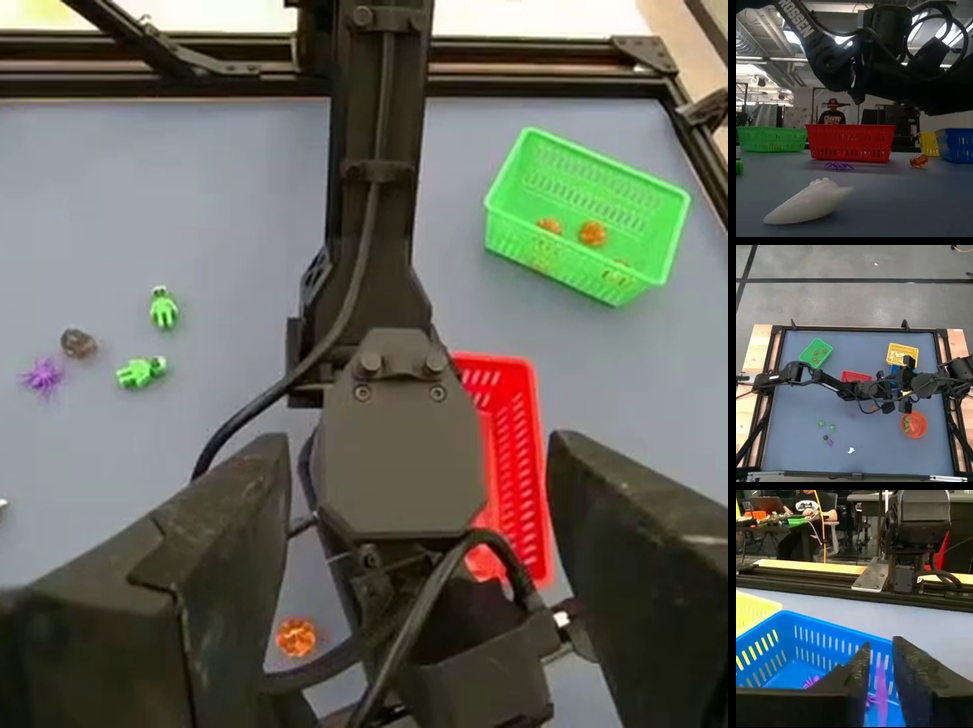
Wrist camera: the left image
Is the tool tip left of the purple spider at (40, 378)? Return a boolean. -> False
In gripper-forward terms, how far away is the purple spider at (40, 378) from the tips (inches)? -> ~13.2 inches.
